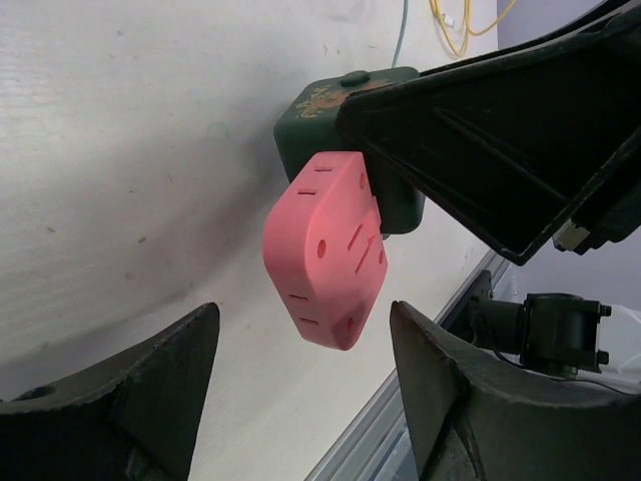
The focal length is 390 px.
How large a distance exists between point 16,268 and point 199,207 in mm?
74

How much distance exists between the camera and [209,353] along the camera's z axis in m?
0.136

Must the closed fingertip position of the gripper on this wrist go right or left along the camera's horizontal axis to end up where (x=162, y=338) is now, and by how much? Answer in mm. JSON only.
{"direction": "left", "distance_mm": 37}

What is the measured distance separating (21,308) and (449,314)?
0.422 meters

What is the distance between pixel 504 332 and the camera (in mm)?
455

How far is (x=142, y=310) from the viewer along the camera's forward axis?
162mm

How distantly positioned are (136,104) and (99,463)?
134 mm

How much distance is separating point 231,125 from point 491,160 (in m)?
0.127

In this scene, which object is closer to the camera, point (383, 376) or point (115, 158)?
point (115, 158)

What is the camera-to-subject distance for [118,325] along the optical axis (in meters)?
0.154

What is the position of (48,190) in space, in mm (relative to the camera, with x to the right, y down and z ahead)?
(-96, -18, 133)

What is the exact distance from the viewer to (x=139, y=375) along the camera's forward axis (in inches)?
3.29

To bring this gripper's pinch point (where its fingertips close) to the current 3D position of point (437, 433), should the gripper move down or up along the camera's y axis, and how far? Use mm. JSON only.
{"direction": "down", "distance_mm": 20}

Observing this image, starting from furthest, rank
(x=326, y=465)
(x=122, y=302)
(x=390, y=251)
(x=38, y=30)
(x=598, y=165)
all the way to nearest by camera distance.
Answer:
1. (x=390, y=251)
2. (x=326, y=465)
3. (x=122, y=302)
4. (x=38, y=30)
5. (x=598, y=165)

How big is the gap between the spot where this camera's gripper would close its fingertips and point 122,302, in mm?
74

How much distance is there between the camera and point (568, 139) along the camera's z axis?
11.0 centimetres

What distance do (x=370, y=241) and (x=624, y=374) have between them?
0.364 metres

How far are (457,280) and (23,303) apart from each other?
1.457ft

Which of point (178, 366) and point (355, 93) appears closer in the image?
point (178, 366)

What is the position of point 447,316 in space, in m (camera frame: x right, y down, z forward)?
(0.141, 0.085, 0.459)

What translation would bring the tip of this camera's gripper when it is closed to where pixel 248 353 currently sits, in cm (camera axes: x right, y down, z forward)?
(-3.4, 3.5, 6.3)

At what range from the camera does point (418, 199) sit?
0.166m

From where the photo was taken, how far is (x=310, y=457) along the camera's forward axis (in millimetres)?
260

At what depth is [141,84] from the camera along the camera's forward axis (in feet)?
0.514

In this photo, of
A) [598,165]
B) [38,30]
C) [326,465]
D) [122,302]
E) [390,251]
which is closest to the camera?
[598,165]

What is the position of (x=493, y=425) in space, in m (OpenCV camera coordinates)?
(0.026, 0.029, 0.061)
